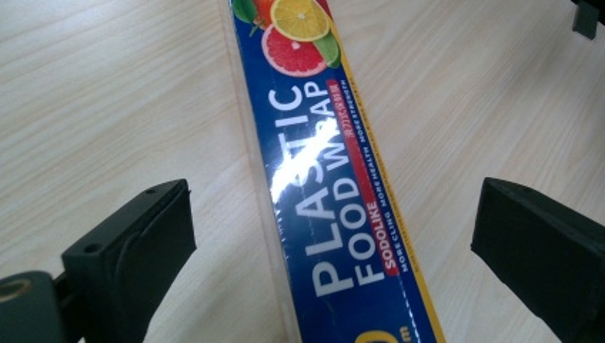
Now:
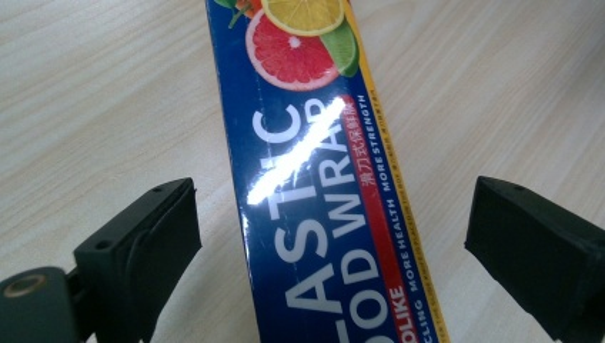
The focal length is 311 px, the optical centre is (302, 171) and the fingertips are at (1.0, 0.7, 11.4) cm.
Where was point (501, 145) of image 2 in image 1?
[456, 132]
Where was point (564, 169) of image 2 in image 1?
[507, 150]
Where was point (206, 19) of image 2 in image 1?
[225, 34]
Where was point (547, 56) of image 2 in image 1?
[490, 65]
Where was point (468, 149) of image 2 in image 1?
[430, 135]
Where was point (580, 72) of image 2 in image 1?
[516, 77]
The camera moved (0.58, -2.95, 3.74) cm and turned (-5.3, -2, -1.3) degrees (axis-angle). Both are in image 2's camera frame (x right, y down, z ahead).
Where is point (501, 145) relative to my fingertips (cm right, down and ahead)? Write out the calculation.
Match in image 1: (456, 132)
Lens distortion: small
Corrected for the turn = (456, 132) rotated by (5.3, 2, 1.3) degrees = (474, 105)
Disparity in y = 105 - 145 = -40 px
Pixels from centre = 105 - 171 = -66 px
Depth = (focal length * move down - pixels from centre * move ahead) / disparity = (311 * (-2.95) - (-66) * 3.74) / (-40) = (-917.45 - (-246.84)) / (-40) = -670.61 / (-40) = 16.8 cm
Right of the camera ~ 10.9 cm
Down from the camera ~ -1.5 cm
Offset = (right, down, depth) - fingertips = (10.9, -1.5, 16.8) - (1.0, 0.7, 11.4) = (9.9, -2.2, 5.4) cm
Would the fingertips close on that exact spot? no
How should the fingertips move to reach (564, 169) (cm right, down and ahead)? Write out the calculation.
Match in image 1: (507, 150)
Lens distortion: small
Corrected for the turn = (507, 150) rotated by (5.3, 2, 1.3) degrees = (526, 125)
Disparity in y = 125 - 169 = -44 px
Pixels from centre = 125 - 171 = -46 px
Depth = (focal length * move down - pixels from centre * move ahead) / disparity = (311 * (-2.95) - (-46) * 3.74) / (-44) = (-917.45 - (-172.04)) / (-44) = -745.41 / (-44) = 16.9 cm
Right of the camera ~ 14.4 cm
Down from the camera ~ -0.1 cm
Offset = (right, down, depth) - fingertips = (14.4, -0.1, 16.9) - (1.0, 0.7, 11.4) = (13.4, -0.8, 5.5) cm
Would the fingertips close on that exact spot? no
